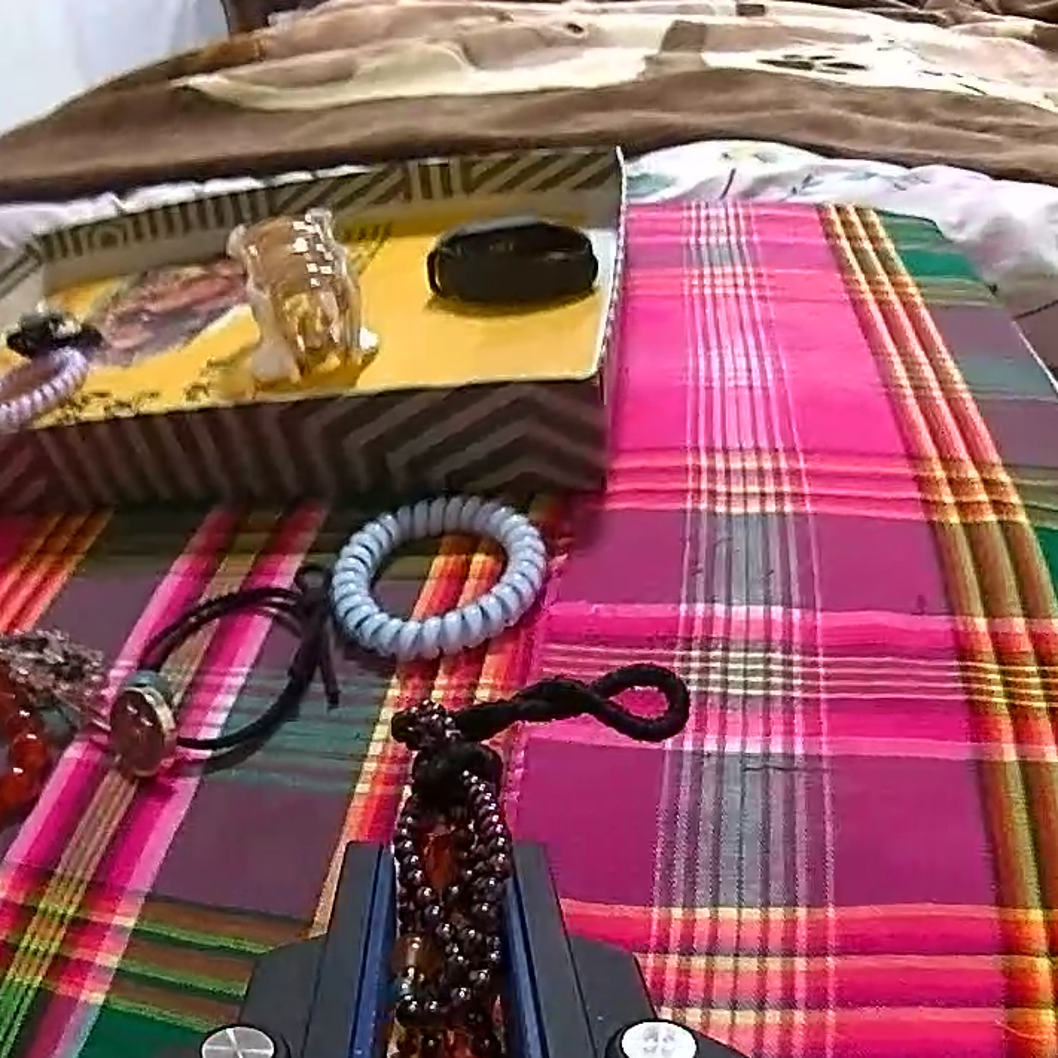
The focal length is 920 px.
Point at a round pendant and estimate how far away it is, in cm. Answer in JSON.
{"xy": [140, 713], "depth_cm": 19.4}
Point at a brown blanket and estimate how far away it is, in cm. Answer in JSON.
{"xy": [1024, 82], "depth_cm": 88.3}
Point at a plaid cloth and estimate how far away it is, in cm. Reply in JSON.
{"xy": [959, 828], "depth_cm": 15.3}
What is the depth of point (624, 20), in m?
1.07
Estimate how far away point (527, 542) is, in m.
0.22
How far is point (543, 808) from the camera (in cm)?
17.5
